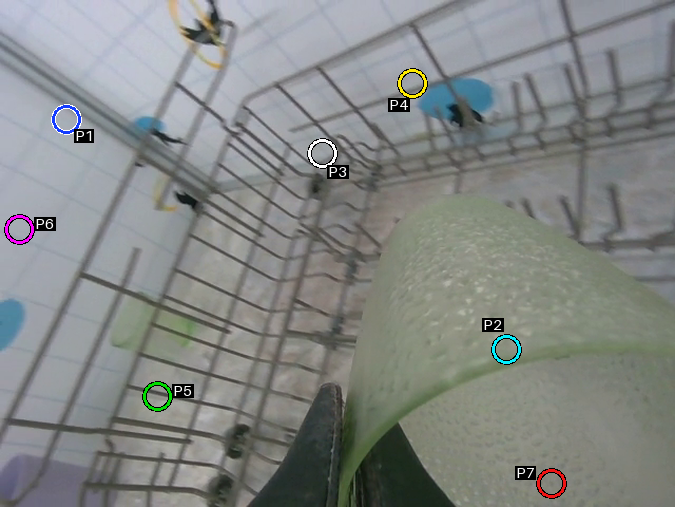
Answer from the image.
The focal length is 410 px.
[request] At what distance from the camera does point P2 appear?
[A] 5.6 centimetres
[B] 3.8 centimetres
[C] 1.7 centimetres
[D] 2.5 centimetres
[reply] A
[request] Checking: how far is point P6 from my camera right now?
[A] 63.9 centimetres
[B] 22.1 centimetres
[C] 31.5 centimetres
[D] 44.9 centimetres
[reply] A
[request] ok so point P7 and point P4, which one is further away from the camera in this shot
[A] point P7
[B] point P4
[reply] B
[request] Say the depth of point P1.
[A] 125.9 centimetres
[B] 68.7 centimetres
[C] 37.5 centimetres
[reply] B
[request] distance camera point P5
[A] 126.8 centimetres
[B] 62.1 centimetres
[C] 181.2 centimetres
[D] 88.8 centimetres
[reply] B
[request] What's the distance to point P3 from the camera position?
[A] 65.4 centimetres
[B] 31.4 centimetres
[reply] A
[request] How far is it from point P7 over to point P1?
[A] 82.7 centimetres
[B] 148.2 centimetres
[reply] A
